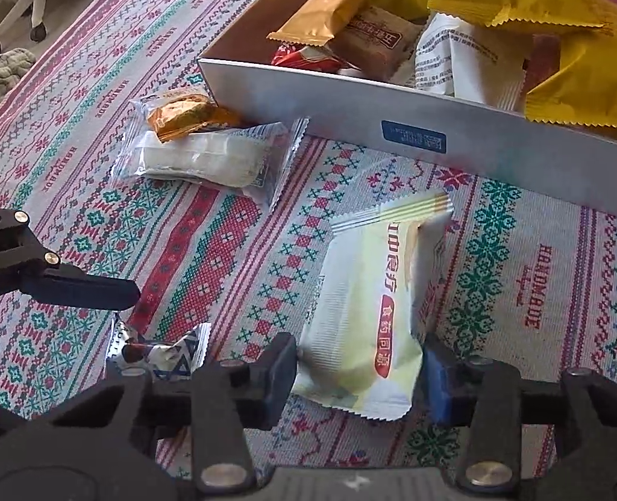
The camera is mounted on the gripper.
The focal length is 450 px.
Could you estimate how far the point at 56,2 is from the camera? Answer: ~1.40 m
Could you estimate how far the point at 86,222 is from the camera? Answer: ~0.26 m
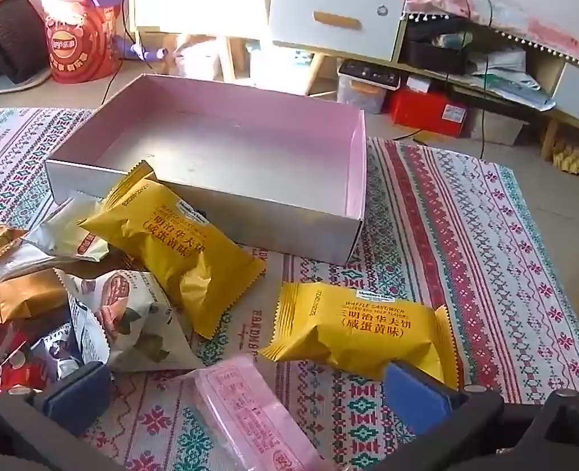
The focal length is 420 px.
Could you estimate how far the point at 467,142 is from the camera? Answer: ~1.26 m
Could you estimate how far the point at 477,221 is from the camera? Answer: ~0.40 m
